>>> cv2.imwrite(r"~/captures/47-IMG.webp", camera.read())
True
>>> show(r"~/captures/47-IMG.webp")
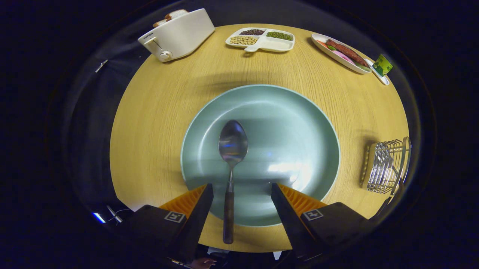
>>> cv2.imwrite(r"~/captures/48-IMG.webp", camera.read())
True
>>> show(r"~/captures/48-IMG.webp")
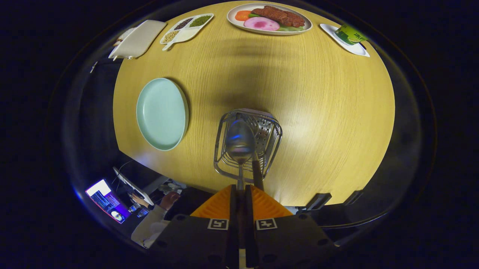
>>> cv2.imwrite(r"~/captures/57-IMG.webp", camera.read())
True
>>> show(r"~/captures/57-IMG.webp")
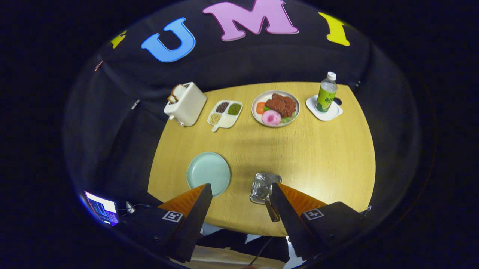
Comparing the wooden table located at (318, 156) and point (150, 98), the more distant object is point (150, 98).
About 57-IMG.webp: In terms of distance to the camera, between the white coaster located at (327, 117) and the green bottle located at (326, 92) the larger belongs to the white coaster.
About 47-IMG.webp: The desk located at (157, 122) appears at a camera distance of 19.5cm.
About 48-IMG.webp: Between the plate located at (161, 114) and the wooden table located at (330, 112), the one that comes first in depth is the wooden table.
